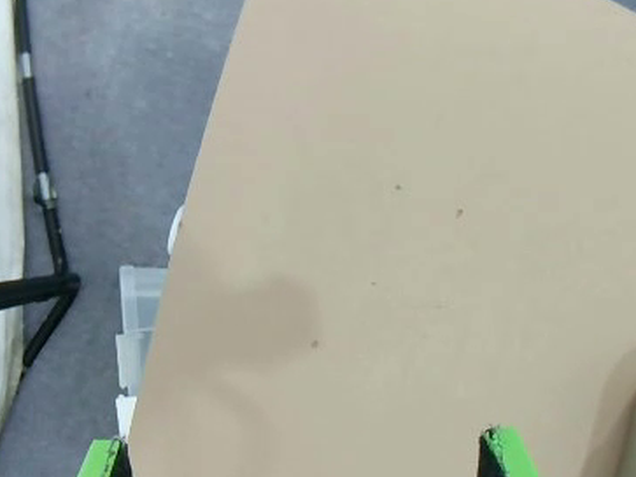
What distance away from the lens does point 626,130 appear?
315mm

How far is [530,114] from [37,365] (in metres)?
1.077

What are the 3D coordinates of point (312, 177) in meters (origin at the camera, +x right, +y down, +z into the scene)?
(-0.003, -0.028, 0.297)

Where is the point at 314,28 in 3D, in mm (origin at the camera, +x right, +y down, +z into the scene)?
(-2, -101, 297)

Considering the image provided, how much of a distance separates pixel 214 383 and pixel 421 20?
20.4 centimetres

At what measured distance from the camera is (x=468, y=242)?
30.6cm

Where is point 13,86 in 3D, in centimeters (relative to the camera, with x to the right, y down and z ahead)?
(-56.9, -28.8, 107.6)

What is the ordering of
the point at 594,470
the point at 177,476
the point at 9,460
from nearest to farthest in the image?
the point at 177,476 → the point at 594,470 → the point at 9,460

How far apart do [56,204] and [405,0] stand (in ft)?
3.192

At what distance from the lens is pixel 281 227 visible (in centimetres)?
29.6

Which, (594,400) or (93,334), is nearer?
(594,400)

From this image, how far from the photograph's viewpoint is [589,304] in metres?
0.313

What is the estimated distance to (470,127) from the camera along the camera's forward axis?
30.6 centimetres

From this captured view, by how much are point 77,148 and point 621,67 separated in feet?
3.334

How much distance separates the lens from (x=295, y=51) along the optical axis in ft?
0.971

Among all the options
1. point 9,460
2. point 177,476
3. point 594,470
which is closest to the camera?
point 177,476

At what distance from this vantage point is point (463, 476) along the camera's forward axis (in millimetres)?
306

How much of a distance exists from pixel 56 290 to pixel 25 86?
1.388ft

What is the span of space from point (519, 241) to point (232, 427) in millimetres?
169

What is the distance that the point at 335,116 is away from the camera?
0.298 metres

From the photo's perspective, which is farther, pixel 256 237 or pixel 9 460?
pixel 9 460

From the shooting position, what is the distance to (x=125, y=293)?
1076mm
